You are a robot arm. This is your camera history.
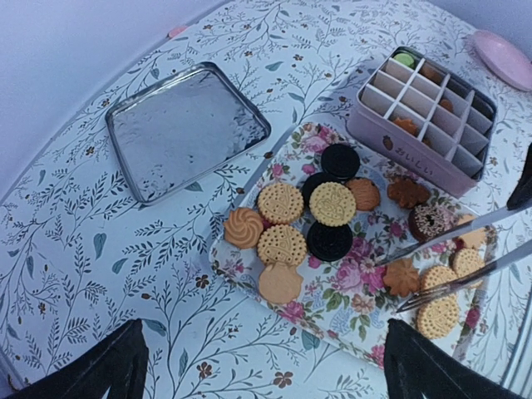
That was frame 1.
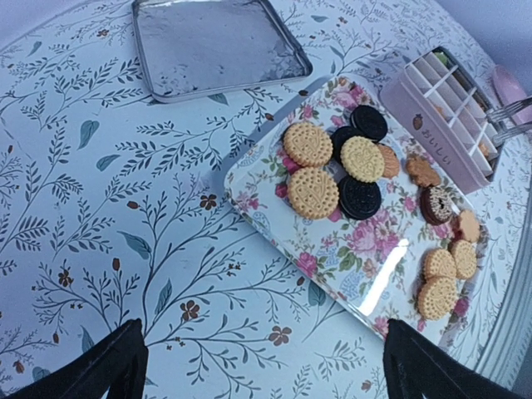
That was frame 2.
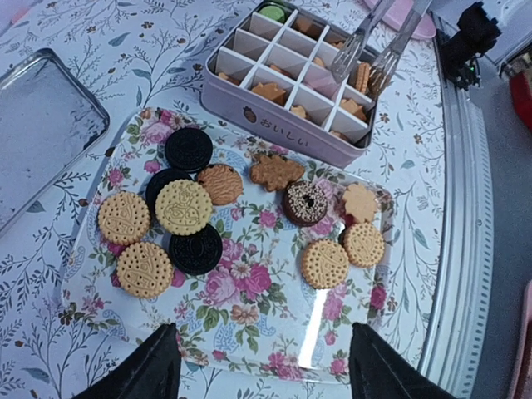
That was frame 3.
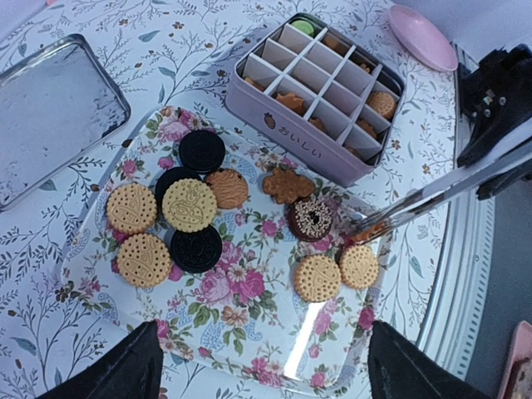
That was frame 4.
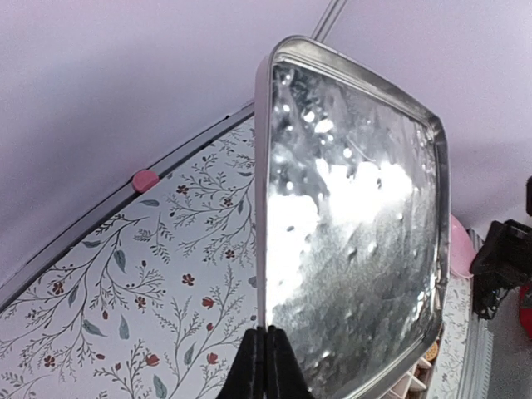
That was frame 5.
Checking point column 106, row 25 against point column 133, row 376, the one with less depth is point column 106, row 25.
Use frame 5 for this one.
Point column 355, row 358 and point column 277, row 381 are 10 cm apart.
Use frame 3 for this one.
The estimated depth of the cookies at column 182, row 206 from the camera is 23 cm.
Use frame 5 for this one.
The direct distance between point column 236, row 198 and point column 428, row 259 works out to 33 cm.
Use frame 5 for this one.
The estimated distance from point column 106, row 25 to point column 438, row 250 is 34 cm.
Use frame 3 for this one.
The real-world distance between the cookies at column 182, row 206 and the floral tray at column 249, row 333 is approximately 12 cm.
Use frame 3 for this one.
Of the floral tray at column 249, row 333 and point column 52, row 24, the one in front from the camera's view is the floral tray at column 249, row 333.
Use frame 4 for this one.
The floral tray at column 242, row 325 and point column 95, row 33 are 40 cm apart.
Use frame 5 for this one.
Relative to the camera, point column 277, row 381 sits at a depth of 6 cm.
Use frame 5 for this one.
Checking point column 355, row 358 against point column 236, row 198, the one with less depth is point column 355, row 358.
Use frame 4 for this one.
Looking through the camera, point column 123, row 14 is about 32 cm away.
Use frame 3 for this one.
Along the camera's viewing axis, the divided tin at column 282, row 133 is 28 cm out.
